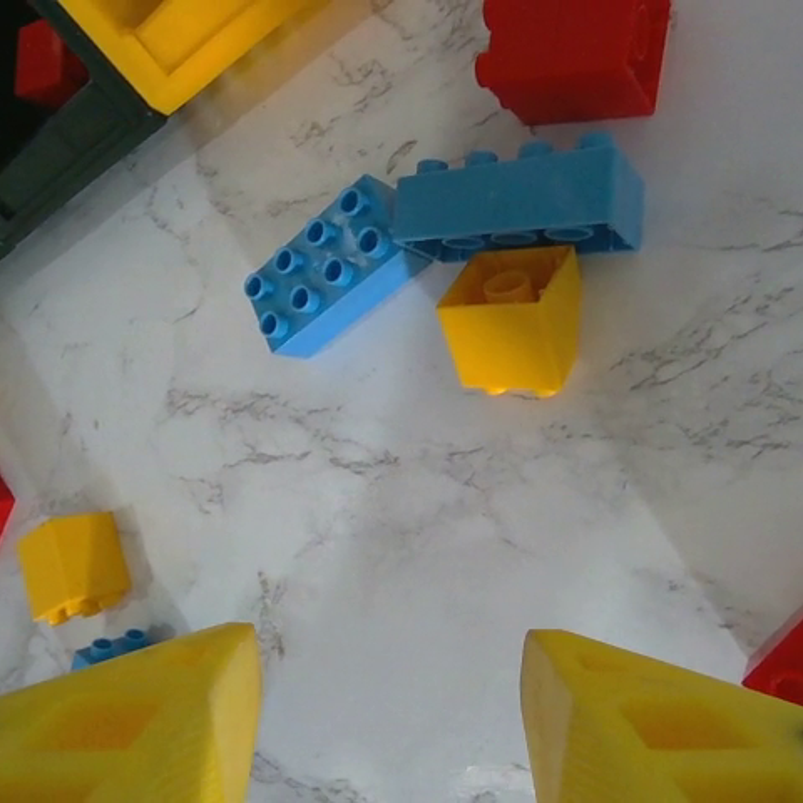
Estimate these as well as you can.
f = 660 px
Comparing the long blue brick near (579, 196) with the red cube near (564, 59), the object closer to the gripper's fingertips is the long blue brick.
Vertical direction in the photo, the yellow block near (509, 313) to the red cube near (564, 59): up.
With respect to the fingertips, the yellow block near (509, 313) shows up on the right side of the frame.
